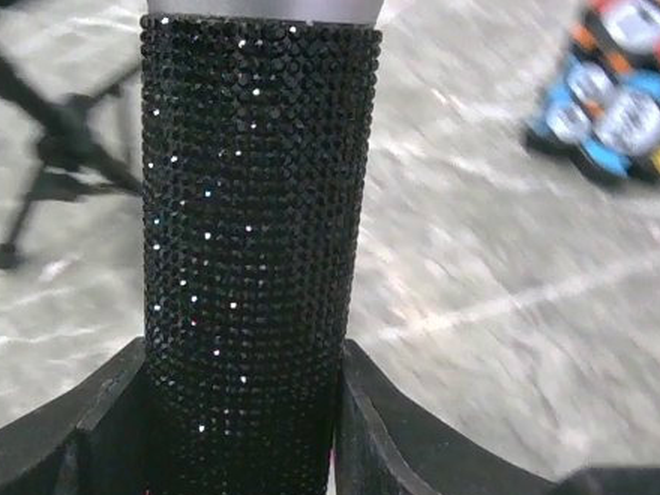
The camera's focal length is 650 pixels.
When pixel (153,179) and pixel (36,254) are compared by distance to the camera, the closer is pixel (153,179).
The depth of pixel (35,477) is 2.7 inches.
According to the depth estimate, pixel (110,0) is 18.2 inches from the camera.
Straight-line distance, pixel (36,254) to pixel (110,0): 7.6 inches.
